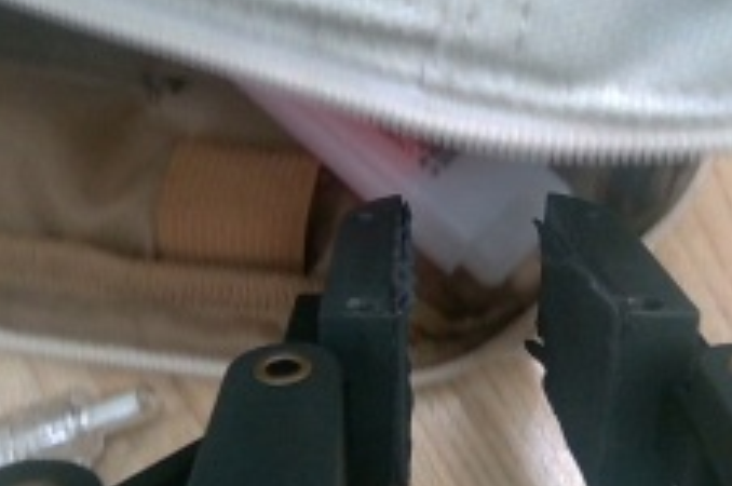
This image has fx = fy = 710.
> To have a horizontal scan of the image reach the tan cylinder at [231, 205] only after the white block at [480, 189], should it begin at the left or right edge?
right
> Measuring horizontal pixel position from the image's left edge, is the tan cylinder at [231, 205] farther from that edge than the white block at [480, 189]?
no
